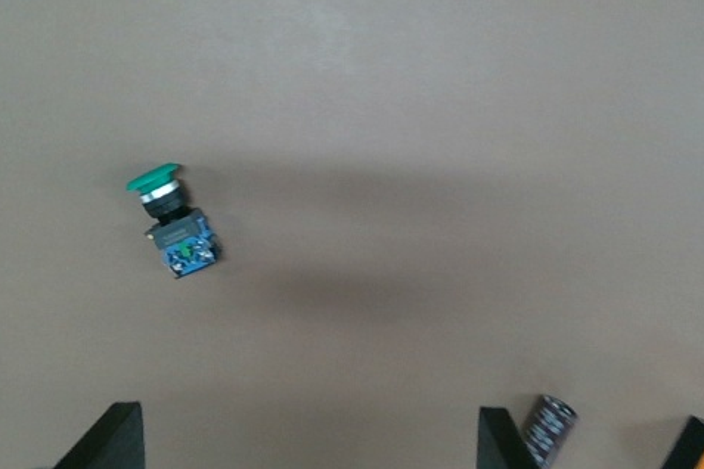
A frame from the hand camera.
Across the image, toward the small dark cylinder seen at (551, 425), which way does the button seen at (182, 226) need to go? Left or right?
right
Considering only up and down in the image, which one takes the gripper away from the button seen at (182, 226)?
down
If the robot picked up the button seen at (182, 226) and carried it over to the small dark cylinder seen at (551, 425), would it move up or down in the image?
down
